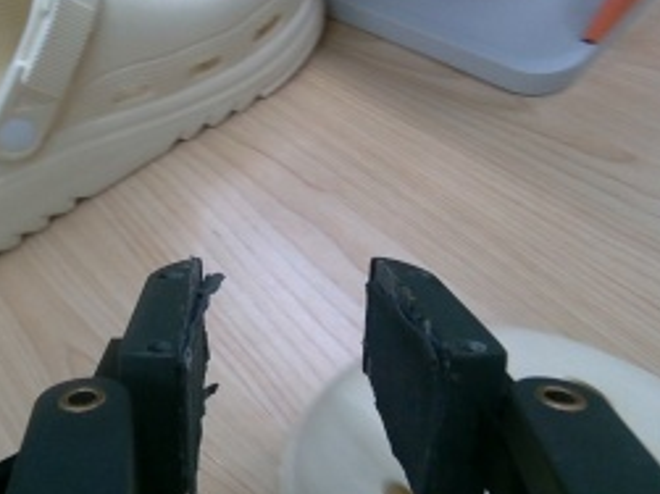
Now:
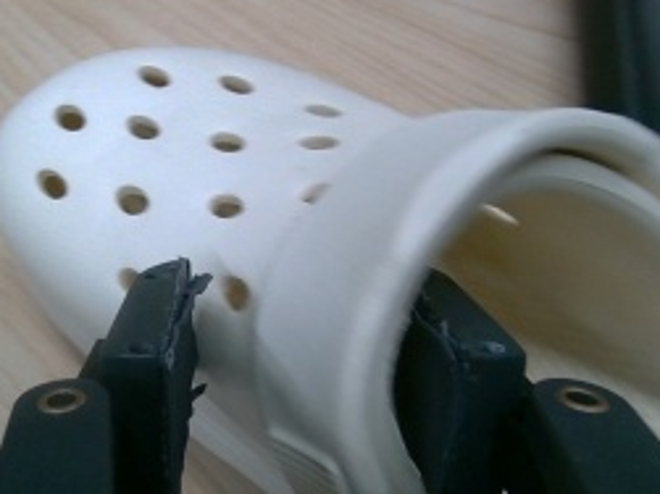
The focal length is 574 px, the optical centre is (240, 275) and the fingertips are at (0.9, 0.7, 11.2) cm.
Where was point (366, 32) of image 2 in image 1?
[623, 264]
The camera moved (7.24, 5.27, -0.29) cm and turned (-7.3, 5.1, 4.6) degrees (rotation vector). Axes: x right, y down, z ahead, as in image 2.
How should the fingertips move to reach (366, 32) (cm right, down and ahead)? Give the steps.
Same point in image 1: (623, 264)
Lens distortion: small
Corrected for the turn = (623, 264) rotated by (7.3, -5.1, -4.6) degrees = (553, 165)
Disparity in x = 553 − 366 = 187 px
Pixels from centre = 553 − 240 = 313 px
Depth = (focal length × move right − pixels from centre × move ahead) / disparity = (574 × 7.24 − 313 × (-0.29)) / 187 = (4155.76 − (-90.77)) / 187 = 4246.53 / 187 = 22.7 cm
Right of the camera = (x − centre x) × depth / focal length = (366 − 240) × 22.7 / 574 = 5.0 cm
Down from the camera = (y − centre y) × depth / focal length = (32 − 275) × 22.7 / 574 = -9.6 cm
From the fingertips = (right, down, depth) − fingertips = (5.0, -9.6, 22.7) − (0.9, 0.7, 11.2) = (4.1, -10.3, 11.5) cm
Would the fingertips close on that exact spot? no
